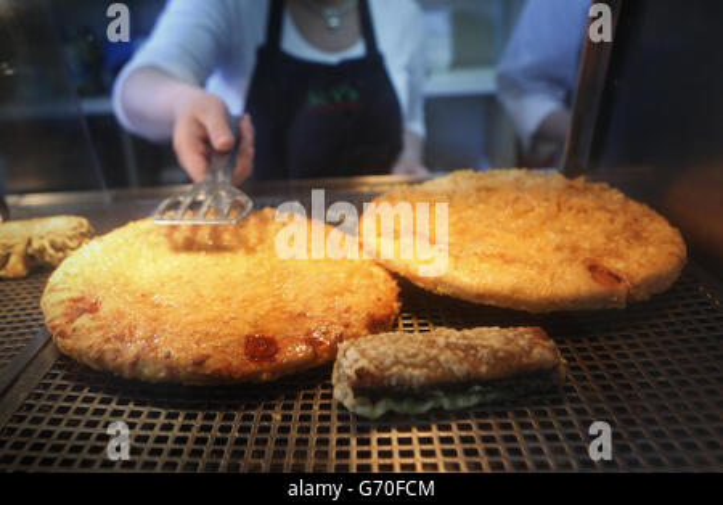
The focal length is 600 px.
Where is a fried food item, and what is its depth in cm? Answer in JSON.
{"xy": [209, 303], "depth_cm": 41.8}
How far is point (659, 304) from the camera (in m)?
0.43
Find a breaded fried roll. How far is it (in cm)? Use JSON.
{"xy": [444, 369], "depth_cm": 34.6}
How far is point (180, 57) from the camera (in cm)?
71.8
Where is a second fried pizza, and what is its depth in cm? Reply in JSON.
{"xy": [535, 242], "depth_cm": 45.9}
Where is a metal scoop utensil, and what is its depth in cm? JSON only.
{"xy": [208, 198], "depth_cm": 51.1}
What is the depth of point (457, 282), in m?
0.42
